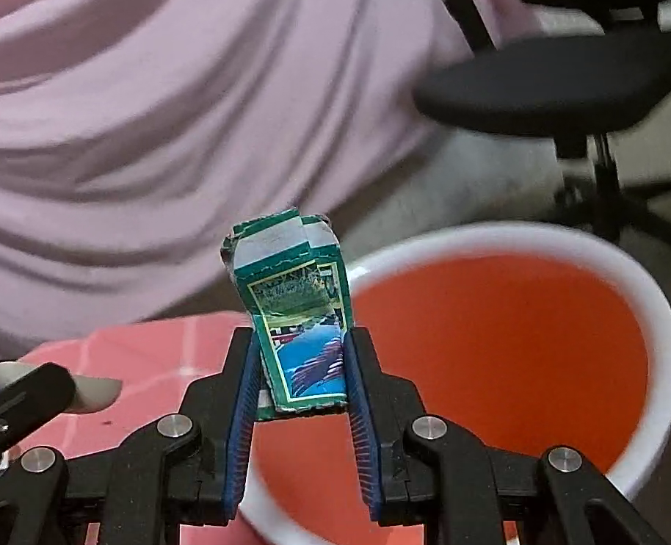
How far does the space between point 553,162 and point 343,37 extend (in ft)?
2.52

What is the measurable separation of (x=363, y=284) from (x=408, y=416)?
276 millimetres

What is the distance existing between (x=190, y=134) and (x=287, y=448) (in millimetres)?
831

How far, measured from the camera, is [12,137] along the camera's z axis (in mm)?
795

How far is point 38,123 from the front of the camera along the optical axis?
0.81 m

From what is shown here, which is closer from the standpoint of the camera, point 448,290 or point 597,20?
point 448,290

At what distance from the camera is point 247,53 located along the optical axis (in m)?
0.89

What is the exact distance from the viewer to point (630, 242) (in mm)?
905

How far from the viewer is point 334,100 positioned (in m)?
0.96

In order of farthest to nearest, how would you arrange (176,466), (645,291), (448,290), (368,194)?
1. (368,194)
2. (448,290)
3. (645,291)
4. (176,466)

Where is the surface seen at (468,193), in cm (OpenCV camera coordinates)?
(38.1, -21.7, 123.3)

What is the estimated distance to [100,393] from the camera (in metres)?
0.16

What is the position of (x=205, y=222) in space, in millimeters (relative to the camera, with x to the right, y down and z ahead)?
(-299, -112, 1006)

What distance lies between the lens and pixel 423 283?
361 mm

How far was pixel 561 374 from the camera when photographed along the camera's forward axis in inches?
11.93

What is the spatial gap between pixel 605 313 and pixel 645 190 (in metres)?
0.77

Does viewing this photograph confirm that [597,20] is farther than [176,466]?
Yes

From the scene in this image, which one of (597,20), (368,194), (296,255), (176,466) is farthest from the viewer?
(368,194)

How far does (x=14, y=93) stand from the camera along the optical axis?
79.0cm

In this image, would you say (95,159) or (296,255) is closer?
(296,255)

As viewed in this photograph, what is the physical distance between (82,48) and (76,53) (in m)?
0.02

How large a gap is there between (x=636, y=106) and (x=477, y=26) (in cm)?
51.0

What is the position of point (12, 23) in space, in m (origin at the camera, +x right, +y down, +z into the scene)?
(-0.727, -0.549, 0.708)
